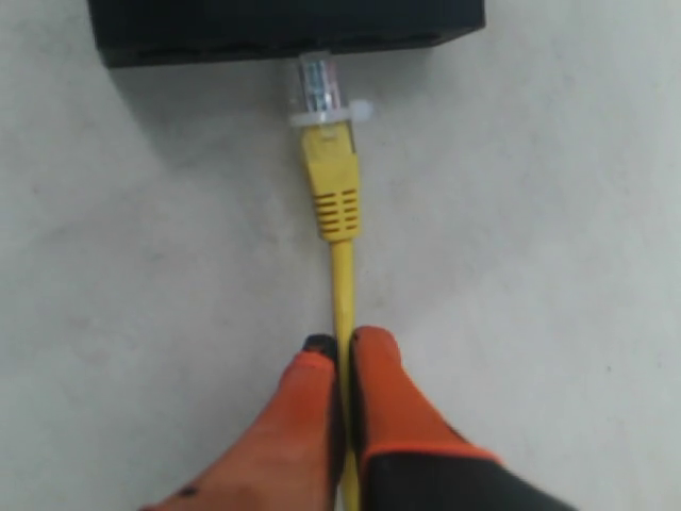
For the surface at (630, 345) versus the surface at (193, 345), the deeper object is the surface at (630, 345).
In this image, the depth of the surface at (546, 84) is roughly 16.0 cm.
The surface at (546, 84) and the surface at (193, 345) are 12.7 cm apart.
From where the picture was taken, the surface at (665, 50) is about 17.6 cm away.
Along the camera's viewing axis, the surface at (503, 106) is 15.6 cm out.
